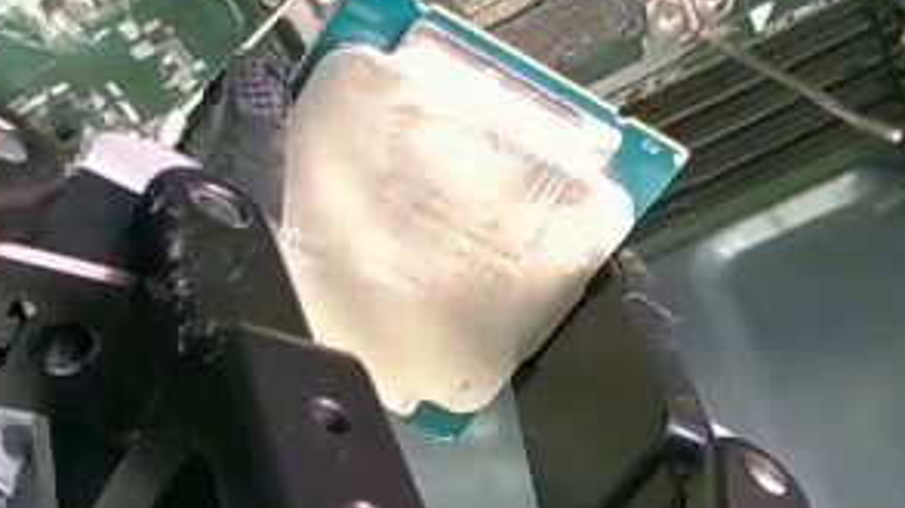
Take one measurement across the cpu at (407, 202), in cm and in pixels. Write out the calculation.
Actual size ~ 4.1 cm
Opposite edges: (285, 132), (575, 300)
Size in the image = sqrt((575 - 285)**2 + (300 - 132)**2) = 335 px
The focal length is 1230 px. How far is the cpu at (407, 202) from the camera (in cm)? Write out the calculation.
Distance = focal length * actual size / size in the image = 1230 * 4.1 / 335 = 15.1 cm
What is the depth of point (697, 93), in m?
0.315
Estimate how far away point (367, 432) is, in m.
0.088
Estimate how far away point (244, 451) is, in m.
0.081
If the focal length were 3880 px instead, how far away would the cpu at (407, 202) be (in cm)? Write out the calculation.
Distance = focal length * actual size / size in the image = 3880 * 4.1 / 335 = 47.5 cm
